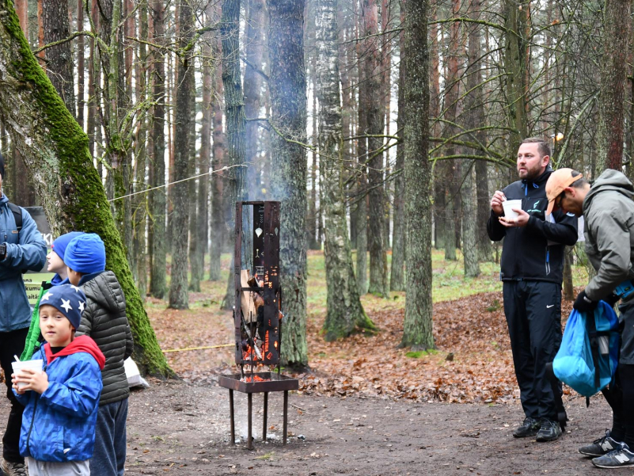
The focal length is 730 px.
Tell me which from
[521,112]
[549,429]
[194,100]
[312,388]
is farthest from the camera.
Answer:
[194,100]

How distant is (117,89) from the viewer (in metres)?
12.8

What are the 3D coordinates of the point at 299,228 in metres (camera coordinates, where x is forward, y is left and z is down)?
(9.85, 0.23, -0.12)

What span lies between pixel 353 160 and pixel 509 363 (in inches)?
242

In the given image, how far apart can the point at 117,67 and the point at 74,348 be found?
9998 mm

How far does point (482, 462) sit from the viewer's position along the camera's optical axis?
516cm

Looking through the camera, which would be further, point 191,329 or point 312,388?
point 191,329

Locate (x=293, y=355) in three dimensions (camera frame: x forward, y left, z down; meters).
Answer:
(10.16, 0.33, 1.63)

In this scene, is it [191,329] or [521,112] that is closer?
[521,112]

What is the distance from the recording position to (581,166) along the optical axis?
1453 centimetres

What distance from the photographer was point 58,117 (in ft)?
23.3

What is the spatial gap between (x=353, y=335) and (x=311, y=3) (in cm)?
898

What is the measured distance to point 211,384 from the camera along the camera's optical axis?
9.49 meters

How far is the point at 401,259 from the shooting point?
22.6m

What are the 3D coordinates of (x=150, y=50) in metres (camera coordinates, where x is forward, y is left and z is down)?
(15.95, 3.58, -4.03)

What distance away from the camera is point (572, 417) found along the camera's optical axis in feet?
21.1

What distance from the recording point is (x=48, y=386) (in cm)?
293

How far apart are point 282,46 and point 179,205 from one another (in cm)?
1178

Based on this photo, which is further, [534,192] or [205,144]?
[205,144]

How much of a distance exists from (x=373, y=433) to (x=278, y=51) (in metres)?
5.58

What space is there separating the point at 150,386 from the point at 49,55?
6.14 metres

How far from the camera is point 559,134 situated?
1398cm

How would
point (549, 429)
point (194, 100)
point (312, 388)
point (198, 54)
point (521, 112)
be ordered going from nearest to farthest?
point (549, 429) → point (312, 388) → point (198, 54) → point (521, 112) → point (194, 100)
